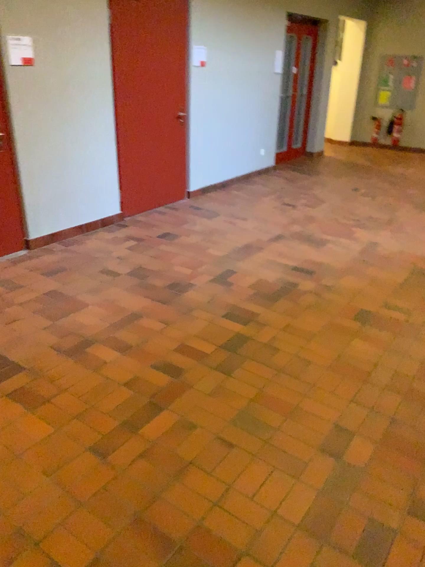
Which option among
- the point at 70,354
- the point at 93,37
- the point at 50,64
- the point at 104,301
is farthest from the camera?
the point at 93,37

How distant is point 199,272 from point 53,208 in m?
1.57

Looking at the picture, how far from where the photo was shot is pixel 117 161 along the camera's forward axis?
490 centimetres

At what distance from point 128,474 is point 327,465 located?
2.73 ft

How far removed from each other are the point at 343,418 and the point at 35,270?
2.65 meters

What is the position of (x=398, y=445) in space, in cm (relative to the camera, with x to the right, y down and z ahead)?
(83, 74, 209)

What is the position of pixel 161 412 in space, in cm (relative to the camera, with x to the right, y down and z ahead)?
(-24, 65, 228)

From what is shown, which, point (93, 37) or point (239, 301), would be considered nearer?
point (239, 301)

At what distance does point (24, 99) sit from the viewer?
3826 mm

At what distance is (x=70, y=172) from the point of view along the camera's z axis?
4.38 meters

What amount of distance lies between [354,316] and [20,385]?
2.09 meters

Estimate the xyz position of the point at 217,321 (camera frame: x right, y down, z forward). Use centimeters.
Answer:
(3, 29, 308)

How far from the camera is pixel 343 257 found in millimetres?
4129

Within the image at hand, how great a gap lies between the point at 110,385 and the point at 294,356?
104 cm

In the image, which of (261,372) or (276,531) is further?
(261,372)

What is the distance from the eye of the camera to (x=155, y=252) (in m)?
4.17

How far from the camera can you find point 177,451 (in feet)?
6.70

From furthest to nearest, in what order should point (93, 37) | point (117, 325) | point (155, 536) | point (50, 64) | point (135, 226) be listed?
point (135, 226) → point (93, 37) → point (50, 64) → point (117, 325) → point (155, 536)

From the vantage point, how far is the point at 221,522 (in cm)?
173

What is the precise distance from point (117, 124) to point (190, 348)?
2937 mm

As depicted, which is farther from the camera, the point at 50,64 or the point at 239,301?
the point at 50,64

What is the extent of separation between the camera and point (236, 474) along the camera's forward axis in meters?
1.93

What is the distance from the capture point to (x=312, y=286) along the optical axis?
3.58m
